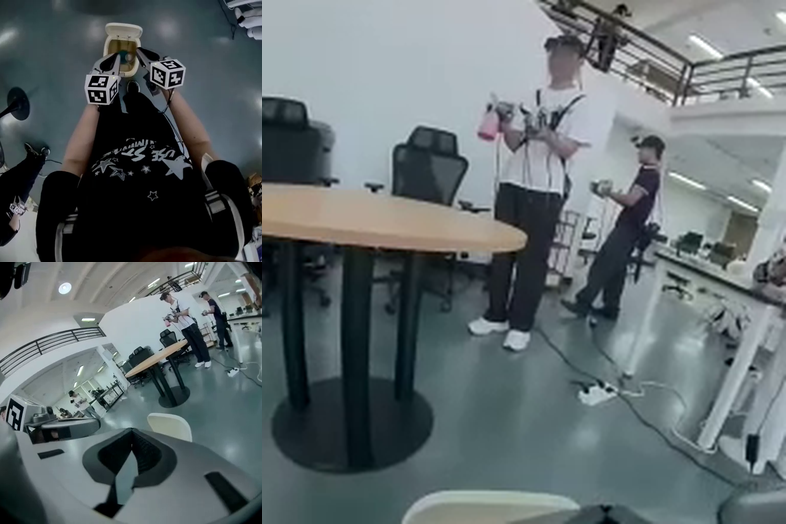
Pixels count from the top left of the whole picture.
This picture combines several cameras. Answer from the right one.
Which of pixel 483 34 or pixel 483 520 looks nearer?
pixel 483 520

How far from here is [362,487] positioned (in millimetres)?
878

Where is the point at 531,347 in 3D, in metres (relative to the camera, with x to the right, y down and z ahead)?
(0.033, 0.489, 2.037)

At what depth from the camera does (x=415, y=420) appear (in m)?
1.210

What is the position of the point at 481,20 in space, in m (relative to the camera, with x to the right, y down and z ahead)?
(-0.406, -2.010, 2.873)

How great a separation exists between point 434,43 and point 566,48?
1.499 metres

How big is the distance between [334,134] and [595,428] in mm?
2684

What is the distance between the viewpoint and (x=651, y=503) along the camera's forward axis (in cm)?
95.7

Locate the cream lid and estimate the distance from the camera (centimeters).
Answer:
(462, 511), 24.7 centimeters

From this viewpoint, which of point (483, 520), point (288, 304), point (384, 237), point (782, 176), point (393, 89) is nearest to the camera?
point (483, 520)

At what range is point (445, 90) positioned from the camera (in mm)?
2880

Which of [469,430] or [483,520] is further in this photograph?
[469,430]

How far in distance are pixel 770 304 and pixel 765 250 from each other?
8.659ft

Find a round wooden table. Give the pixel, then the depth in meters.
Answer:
(351, 228), 0.627 meters

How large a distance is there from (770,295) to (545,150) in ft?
4.187

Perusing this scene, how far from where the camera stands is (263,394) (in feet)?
3.832

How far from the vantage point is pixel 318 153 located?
2216 millimetres

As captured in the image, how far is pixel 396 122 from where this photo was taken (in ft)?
9.157

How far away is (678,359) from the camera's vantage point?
230.9 centimetres
